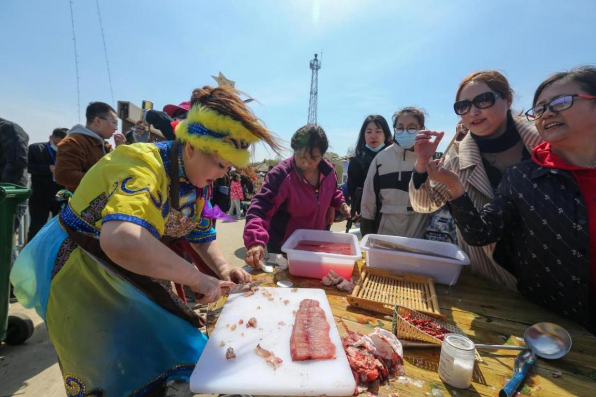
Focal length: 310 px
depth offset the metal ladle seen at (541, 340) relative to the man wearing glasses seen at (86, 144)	-1101 millimetres.
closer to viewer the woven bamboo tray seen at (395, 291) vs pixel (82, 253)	Pixel (82, 253).
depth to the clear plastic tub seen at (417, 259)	1296 millimetres.
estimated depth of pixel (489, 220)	1165 millimetres.
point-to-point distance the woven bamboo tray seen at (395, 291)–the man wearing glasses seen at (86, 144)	2052 millimetres.
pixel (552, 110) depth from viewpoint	1083 millimetres.
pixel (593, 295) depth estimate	1046 millimetres.
